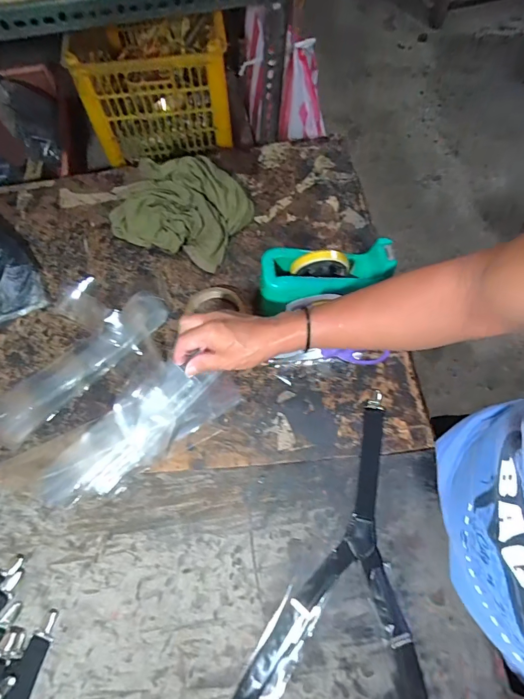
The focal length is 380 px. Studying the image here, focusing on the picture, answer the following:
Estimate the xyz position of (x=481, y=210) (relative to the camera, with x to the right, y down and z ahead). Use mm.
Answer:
(952, -605, 1643)

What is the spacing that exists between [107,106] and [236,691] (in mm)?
956

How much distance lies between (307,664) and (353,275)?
51.2 centimetres

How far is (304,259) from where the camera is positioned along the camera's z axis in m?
0.521

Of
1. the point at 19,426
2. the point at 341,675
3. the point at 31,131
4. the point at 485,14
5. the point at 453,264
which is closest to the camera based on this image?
the point at 453,264

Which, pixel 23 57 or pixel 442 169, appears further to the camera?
pixel 442 169

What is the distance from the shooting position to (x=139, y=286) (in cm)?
64.0

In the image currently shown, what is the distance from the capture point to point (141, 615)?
0.483m

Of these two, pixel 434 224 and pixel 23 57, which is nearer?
pixel 23 57

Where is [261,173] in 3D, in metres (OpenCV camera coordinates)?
(0.000, -0.323, 0.694)

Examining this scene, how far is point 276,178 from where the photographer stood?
2.261 ft

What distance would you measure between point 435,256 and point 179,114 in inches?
45.75

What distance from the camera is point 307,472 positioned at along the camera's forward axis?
535 mm

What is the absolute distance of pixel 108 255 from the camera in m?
0.657

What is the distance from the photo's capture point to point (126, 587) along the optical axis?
1.622ft

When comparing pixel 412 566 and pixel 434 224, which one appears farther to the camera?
pixel 434 224

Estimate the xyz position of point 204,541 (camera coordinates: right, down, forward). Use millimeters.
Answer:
(-77, 259, 509)

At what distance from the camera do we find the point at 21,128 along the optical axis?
0.797 m

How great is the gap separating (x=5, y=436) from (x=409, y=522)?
1.934ft

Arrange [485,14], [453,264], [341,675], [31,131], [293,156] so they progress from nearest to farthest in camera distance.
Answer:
1. [453,264]
2. [341,675]
3. [293,156]
4. [31,131]
5. [485,14]

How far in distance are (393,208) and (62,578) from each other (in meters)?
1.629

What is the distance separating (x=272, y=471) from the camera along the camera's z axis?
0.537 m

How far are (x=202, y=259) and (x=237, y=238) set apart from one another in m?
0.074
